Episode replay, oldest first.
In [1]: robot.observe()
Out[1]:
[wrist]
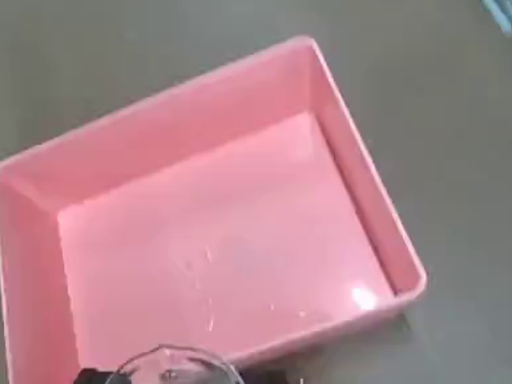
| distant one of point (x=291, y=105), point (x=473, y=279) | Point (x=291, y=105) |
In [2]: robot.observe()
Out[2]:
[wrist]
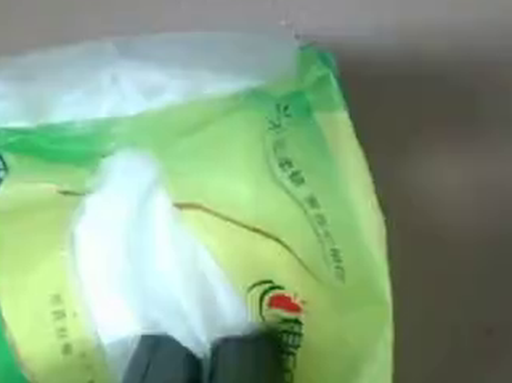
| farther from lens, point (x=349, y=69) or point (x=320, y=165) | Point (x=349, y=69) |
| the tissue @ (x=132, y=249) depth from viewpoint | 14.4 centimeters |
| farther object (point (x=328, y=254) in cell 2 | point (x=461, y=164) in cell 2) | Point (x=461, y=164) in cell 2 |
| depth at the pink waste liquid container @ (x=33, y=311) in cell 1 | 43.8 centimeters |
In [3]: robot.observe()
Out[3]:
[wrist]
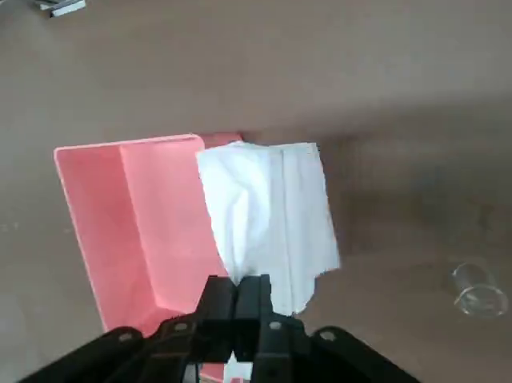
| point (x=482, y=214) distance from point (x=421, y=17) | 20.6 centimeters |
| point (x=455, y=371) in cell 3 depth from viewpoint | 37.6 centimeters |
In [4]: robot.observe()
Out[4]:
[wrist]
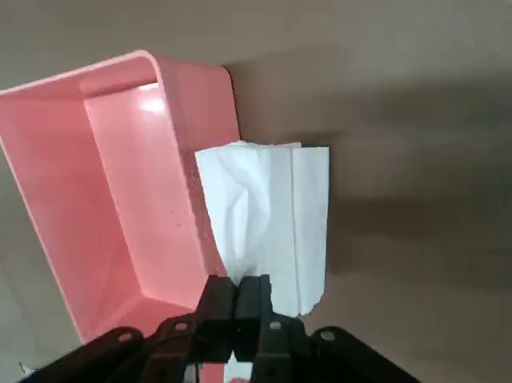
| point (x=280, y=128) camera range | 28.5 centimeters |
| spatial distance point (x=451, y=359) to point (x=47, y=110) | 49.7 centimeters |
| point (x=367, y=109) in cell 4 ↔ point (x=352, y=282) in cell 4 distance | 16.6 centimeters |
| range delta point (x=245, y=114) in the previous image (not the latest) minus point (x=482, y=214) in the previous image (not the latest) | 7.4 centimeters |
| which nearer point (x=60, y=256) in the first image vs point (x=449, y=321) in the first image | Point (x=449, y=321) in the first image |
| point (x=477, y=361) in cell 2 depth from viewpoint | 18.7 centimeters |
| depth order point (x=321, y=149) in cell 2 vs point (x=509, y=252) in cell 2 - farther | Point (x=509, y=252) in cell 2 |
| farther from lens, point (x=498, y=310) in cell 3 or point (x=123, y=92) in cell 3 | Point (x=123, y=92) in cell 3 |
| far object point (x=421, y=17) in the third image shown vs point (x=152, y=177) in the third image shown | Point (x=152, y=177) in the third image shown |
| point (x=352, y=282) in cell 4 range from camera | 30.6 centimeters |
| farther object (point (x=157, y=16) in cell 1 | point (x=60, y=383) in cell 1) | Point (x=157, y=16) in cell 1 |
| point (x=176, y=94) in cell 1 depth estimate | 46.0 centimeters |
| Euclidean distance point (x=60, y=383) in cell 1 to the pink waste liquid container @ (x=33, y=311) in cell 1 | 6.8 centimeters |
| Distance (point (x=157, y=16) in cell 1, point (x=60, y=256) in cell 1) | 31.9 centimeters |
